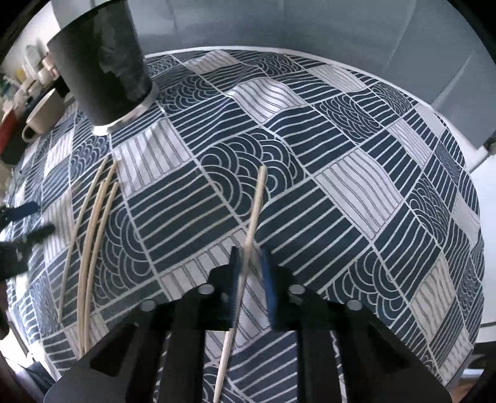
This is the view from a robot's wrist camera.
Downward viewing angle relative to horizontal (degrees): 66
